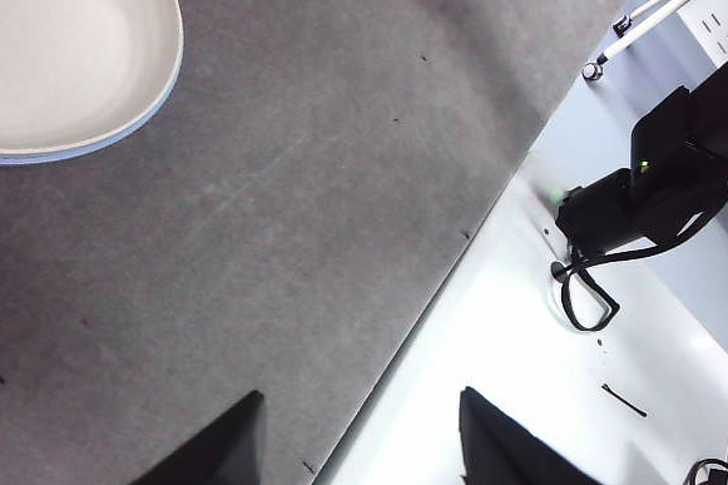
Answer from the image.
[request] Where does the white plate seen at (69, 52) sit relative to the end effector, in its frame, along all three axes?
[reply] left by 163 mm / up by 73 mm / forward by 232 mm
